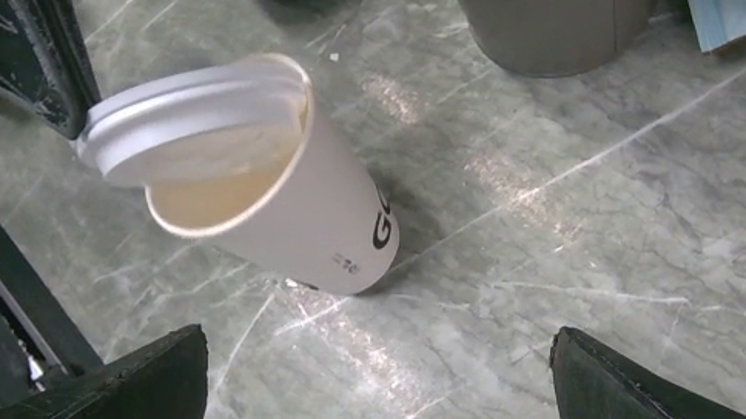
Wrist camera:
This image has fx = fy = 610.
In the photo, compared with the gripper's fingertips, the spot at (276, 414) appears lower.
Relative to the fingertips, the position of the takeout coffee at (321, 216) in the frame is higher.
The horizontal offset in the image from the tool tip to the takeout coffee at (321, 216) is 2.8 cm left.
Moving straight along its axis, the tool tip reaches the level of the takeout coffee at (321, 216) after 9.2 cm.
